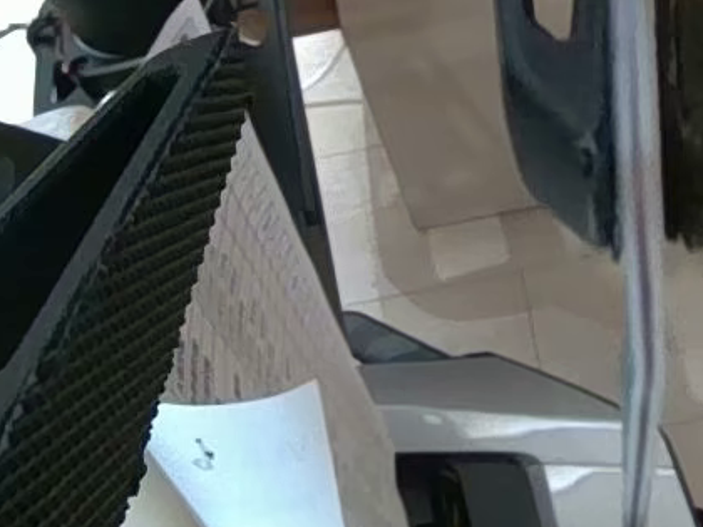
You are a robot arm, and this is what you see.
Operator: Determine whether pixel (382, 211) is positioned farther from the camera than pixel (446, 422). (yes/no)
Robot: yes
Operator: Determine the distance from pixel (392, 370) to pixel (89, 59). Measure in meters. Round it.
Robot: 0.37
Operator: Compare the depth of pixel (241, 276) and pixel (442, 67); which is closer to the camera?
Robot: pixel (241, 276)
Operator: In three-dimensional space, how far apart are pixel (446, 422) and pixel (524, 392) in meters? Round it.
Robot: 0.06
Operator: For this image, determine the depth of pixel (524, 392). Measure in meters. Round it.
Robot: 0.82
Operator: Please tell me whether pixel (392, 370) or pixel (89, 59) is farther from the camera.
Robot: pixel (392, 370)
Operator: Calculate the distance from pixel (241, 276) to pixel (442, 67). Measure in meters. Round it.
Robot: 0.60
